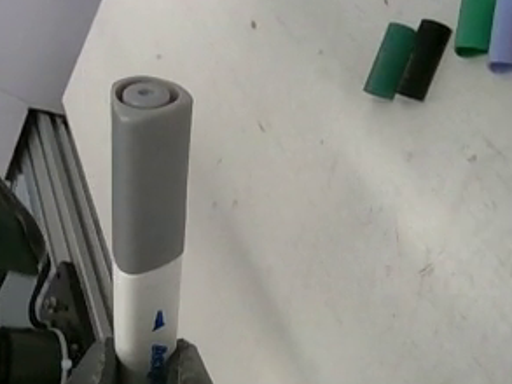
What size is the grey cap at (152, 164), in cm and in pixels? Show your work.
Real size ≈ 3.1 cm
Edges: (152, 79), (152, 269)
Apparent size = 269 − 79 = 190 px
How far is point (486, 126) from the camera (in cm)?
25.1
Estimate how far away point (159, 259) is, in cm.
11.5
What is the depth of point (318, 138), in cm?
33.3
